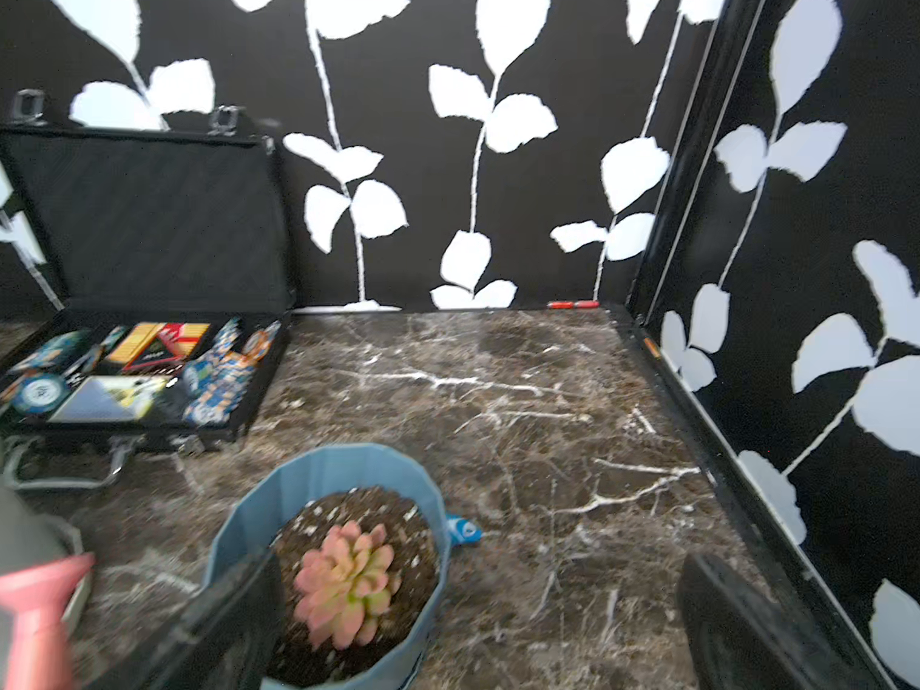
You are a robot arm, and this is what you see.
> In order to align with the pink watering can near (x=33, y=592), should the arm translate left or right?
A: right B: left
B
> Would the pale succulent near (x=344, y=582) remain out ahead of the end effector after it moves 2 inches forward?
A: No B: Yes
B
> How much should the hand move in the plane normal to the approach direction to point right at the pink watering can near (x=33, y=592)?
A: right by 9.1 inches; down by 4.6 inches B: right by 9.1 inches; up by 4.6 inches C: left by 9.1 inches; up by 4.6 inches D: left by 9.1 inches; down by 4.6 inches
D
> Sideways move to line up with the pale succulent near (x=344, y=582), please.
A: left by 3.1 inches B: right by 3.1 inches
A
